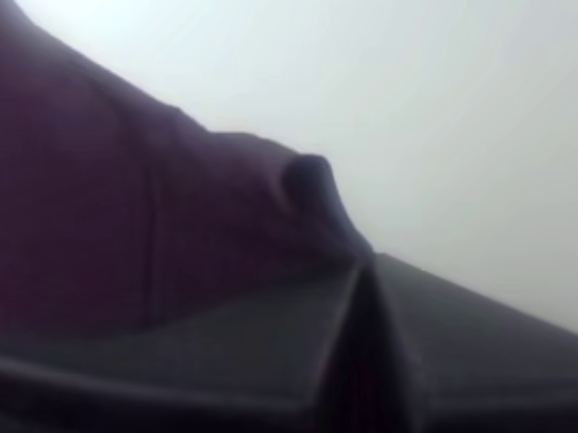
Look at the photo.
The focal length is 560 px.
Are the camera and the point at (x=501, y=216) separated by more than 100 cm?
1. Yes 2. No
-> 2
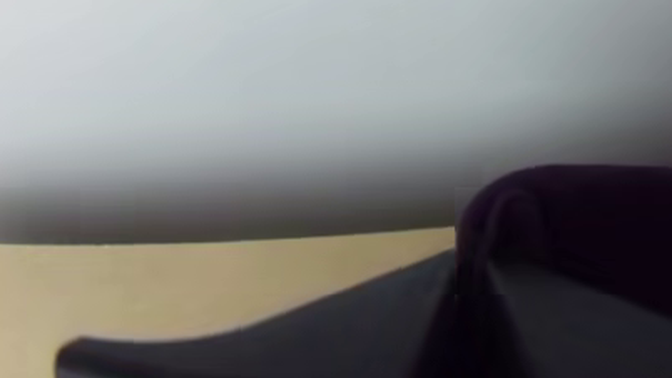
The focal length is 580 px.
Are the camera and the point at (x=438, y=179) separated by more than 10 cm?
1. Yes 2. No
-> 1
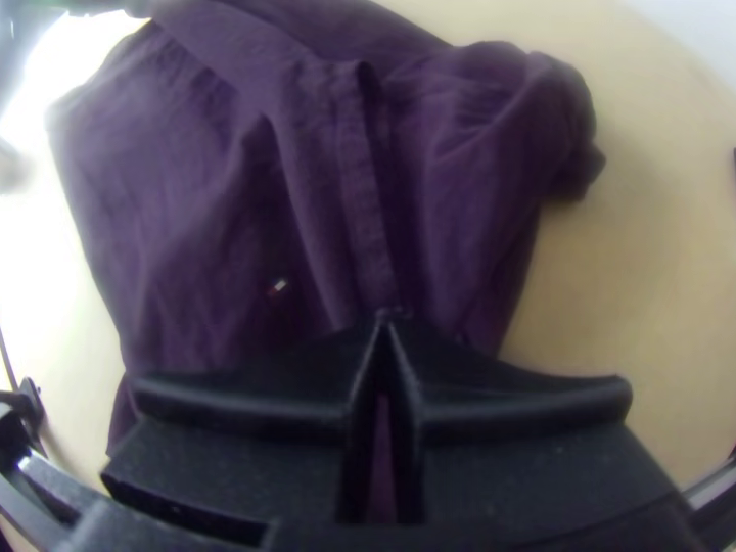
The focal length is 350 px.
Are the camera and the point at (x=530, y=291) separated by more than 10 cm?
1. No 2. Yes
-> 2
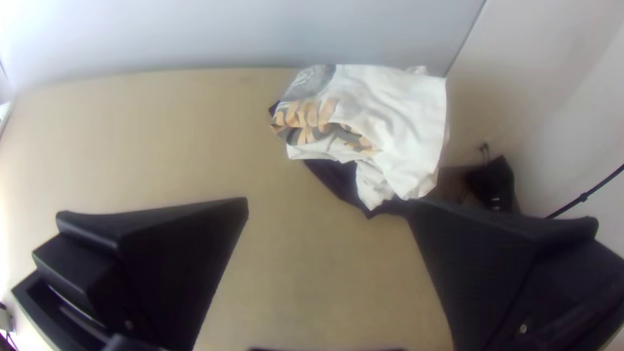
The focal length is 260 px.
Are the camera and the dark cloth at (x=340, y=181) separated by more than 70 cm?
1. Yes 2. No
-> 2
